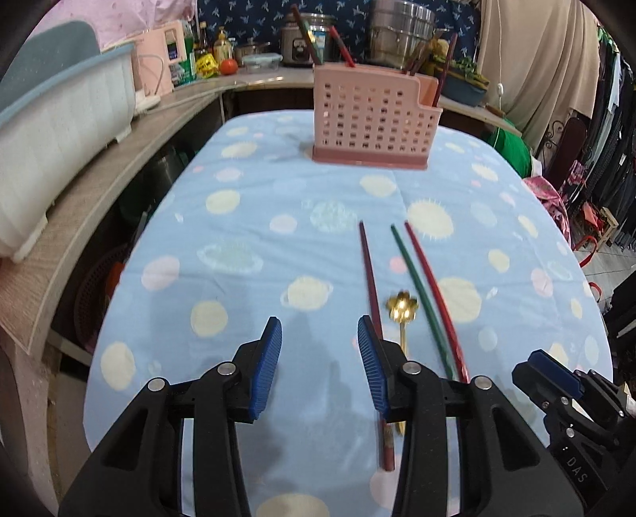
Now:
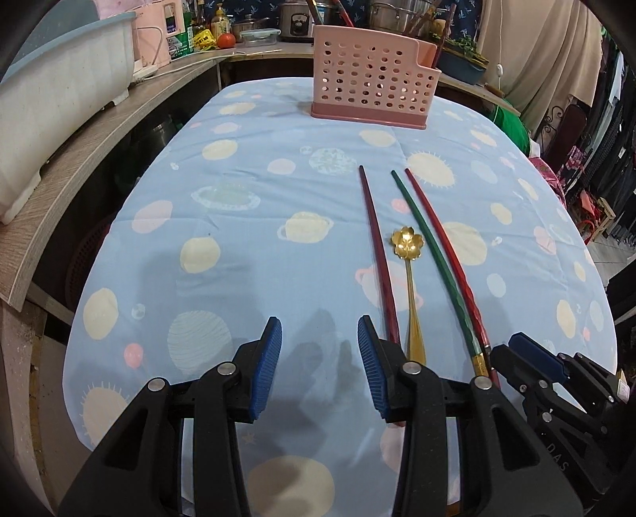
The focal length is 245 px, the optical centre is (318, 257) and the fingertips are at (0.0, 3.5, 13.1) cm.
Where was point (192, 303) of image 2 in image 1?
[204, 363]
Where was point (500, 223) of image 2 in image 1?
[497, 271]
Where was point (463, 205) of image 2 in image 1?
[460, 256]
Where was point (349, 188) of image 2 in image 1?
[349, 248]
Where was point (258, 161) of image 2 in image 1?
[261, 217]
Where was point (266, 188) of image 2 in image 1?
[269, 249]
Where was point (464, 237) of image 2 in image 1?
[459, 293]
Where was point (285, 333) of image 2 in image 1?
[286, 380]
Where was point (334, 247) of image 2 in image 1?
[333, 313]
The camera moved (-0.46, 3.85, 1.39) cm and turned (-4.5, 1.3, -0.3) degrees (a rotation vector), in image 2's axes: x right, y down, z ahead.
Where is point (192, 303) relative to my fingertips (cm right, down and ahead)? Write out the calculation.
Match in image 1: (204, 363)
Lens distortion: too large to triangulate
Estimated depth ~ 15.5 cm
Right of the camera ~ -8.9 cm
Down from the camera ~ 3.2 cm
Offset = (right, down, depth) - fingertips = (-8.9, 3.2, 15.5) - (0.0, 3.5, 13.1) = (-8.9, -0.3, 2.4) cm
Would closing now pinch that exact spot? no
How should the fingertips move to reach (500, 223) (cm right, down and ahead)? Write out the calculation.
Match in image 1: (497, 271)
Lens distortion: too large to triangulate
Estimated depth ~ 21.9 cm
Right of the camera ~ 20.6 cm
Down from the camera ~ -3.9 cm
Offset = (right, down, depth) - fingertips = (20.6, -3.9, 21.9) - (0.0, 3.5, 13.1) = (20.6, -7.4, 8.8) cm
Would closing now pinch that exact spot? no
